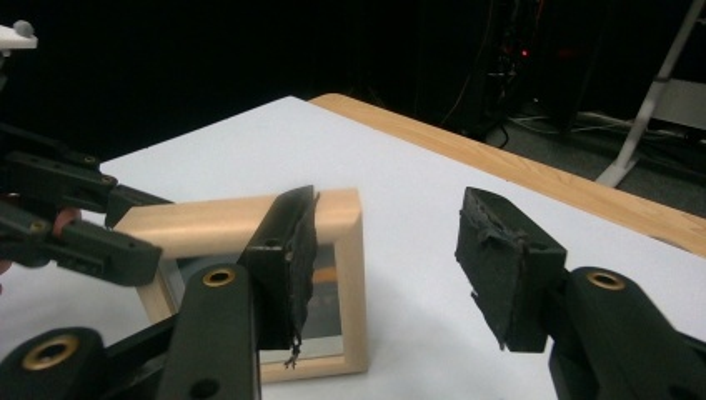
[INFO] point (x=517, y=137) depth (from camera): 69.6 inches
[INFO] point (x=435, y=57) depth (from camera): 55.9 inches
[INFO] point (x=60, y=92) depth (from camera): 31.2 inches
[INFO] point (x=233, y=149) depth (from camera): 19.2 inches
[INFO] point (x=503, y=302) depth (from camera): 3.1 inches
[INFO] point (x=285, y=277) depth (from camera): 2.8 inches
